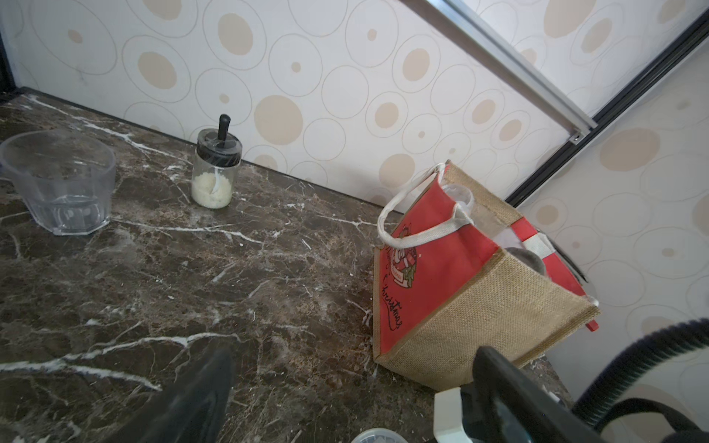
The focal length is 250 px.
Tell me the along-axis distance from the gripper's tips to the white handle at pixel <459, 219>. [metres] Around 0.212 metres to go.
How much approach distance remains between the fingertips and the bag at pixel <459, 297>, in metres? I'd say 0.163 metres.
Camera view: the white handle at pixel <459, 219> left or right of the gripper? For the white handle at pixel <459, 219>, it's right.
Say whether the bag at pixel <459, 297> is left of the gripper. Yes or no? no
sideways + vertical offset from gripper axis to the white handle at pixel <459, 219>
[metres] The gripper should go 0.133 metres to the right and 0.048 metres down.
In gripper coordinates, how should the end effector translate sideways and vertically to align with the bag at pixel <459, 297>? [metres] The sideways and vertical offset from the gripper's axis to the bag at pixel <459, 297> is 0.129 metres to the right and 0.122 metres down.
